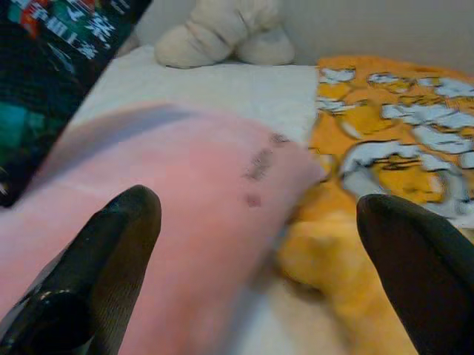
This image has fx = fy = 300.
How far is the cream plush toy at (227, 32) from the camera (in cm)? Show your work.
Actual span ≈ 39.4 cm
Edge pixels: (164, 35), (283, 31)
Apparent span = √((283 - 164)² + (35 - 31)²) = 119 px
Distance from the camera = focal length × actual span / apparent span = 300 × 39.4 / 119 = 99.3 cm
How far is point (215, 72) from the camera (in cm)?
93.9
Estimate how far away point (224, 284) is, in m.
0.190
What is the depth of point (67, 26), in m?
0.199
